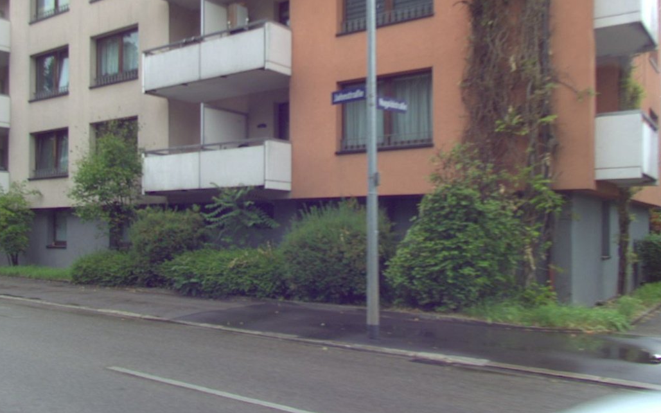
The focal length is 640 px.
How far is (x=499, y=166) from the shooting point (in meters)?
12.8

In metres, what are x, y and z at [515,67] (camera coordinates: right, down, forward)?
(3.45, -2.54, 12.62)

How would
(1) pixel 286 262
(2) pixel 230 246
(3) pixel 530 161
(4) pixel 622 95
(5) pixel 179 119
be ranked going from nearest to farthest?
(3) pixel 530 161 < (1) pixel 286 262 < (4) pixel 622 95 < (2) pixel 230 246 < (5) pixel 179 119

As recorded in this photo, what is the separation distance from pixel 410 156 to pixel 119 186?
329 inches

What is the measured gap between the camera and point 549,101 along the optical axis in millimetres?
12573

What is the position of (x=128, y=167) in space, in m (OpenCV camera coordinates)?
(-5.64, -1.07, 17.34)

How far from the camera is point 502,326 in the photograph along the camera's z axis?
1091 cm

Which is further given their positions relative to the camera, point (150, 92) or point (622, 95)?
point (150, 92)

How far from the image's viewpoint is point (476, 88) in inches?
516

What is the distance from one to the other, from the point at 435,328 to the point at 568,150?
4.14 m

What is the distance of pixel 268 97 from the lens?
1754 centimetres

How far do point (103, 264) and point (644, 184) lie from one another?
1325cm

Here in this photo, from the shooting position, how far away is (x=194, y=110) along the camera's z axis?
18982mm

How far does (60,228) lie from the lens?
22.1m

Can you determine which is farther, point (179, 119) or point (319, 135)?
point (179, 119)

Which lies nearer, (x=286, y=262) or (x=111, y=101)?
(x=286, y=262)

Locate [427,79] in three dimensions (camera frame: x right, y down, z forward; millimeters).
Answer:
(2113, -2733, 14549)

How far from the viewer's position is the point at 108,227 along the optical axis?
20.0 metres

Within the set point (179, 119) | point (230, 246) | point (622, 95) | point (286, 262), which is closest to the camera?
point (286, 262)

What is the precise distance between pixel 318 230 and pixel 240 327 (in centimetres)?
301

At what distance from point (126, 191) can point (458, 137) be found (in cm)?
1033

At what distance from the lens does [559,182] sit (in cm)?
1250

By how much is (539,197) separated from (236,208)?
689 cm
